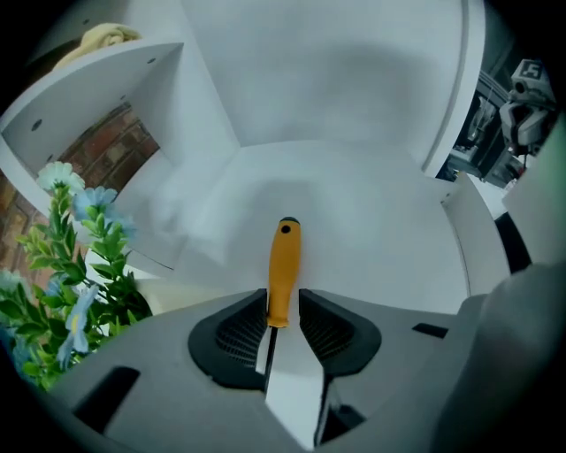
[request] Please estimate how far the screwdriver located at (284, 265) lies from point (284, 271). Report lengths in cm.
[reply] 0.4 cm
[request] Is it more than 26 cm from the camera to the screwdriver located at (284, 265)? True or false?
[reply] false
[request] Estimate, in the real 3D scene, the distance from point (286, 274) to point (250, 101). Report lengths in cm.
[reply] 29.9 cm
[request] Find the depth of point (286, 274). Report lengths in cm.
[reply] 10.3 cm
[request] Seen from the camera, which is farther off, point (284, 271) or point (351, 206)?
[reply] point (351, 206)
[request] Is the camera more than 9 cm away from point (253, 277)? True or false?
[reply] true
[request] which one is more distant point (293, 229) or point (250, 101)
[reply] point (250, 101)
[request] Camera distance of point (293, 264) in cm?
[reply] 10.7 cm
